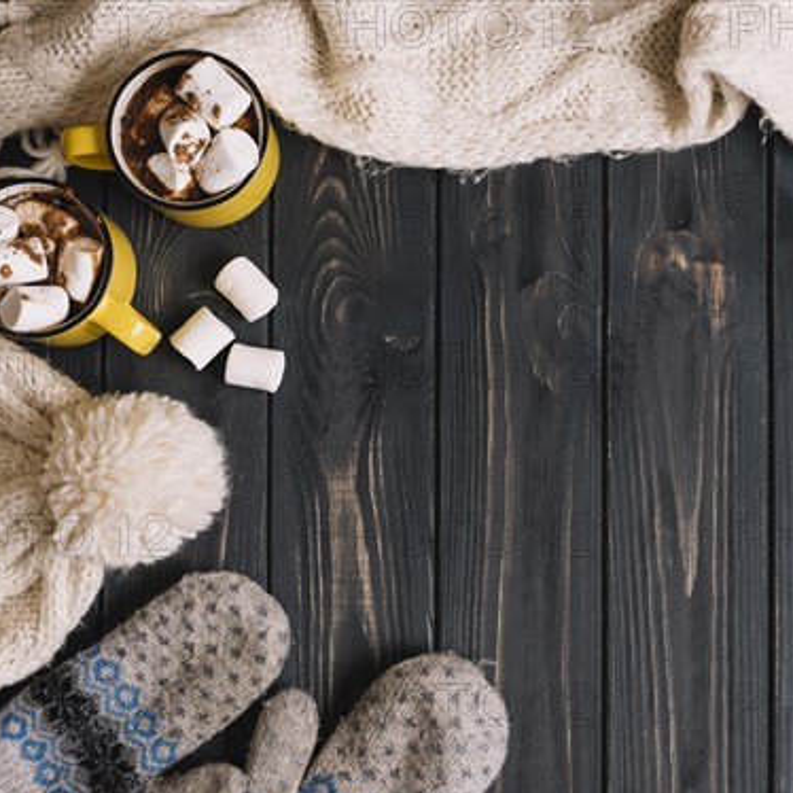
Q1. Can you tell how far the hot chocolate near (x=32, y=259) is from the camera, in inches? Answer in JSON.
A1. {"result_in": 30.5}

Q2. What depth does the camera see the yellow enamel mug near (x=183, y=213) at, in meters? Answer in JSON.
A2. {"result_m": 0.800}

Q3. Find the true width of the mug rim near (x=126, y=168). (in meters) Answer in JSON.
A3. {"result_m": 0.082}

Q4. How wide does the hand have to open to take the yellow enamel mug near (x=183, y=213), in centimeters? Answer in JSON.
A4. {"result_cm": 8.4}

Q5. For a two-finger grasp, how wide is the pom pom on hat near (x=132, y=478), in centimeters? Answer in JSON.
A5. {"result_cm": 9.4}

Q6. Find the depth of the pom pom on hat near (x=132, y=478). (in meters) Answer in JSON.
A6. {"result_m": 0.781}

